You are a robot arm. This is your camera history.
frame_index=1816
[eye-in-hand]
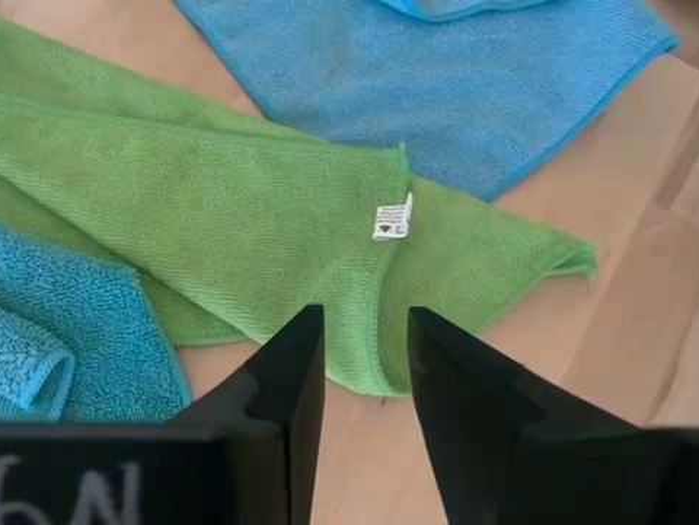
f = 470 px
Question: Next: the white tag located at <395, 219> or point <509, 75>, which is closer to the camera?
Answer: It's the white tag located at <395, 219>.

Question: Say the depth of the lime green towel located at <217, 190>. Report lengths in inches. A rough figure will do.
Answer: 10 inches.

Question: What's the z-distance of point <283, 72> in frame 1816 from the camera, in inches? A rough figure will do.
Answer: The depth is 11 inches.

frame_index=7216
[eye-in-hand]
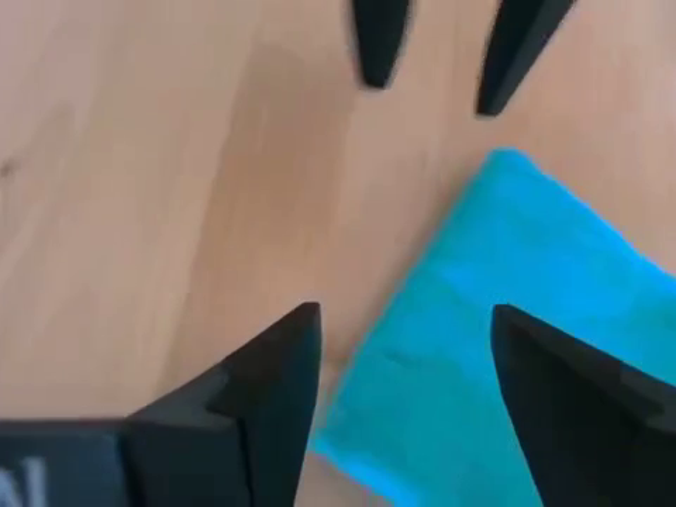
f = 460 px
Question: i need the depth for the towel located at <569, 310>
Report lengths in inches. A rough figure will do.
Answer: Estimated at 7 inches.

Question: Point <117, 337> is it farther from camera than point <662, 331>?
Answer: no

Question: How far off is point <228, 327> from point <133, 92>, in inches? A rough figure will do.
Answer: Straight line: 4 inches.

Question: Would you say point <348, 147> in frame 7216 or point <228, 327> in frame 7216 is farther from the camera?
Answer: That's point <348, 147> in frame 7216.

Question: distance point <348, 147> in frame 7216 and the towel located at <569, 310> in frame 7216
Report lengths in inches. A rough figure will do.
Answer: 5 inches or so.

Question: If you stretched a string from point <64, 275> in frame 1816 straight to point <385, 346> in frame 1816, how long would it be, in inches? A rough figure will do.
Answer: I'd say 6 inches.

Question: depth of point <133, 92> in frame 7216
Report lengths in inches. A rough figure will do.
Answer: Roughly 7 inches from the viewpoint.

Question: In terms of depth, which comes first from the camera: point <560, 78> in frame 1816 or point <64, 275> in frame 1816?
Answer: Point <64, 275> in frame 1816.

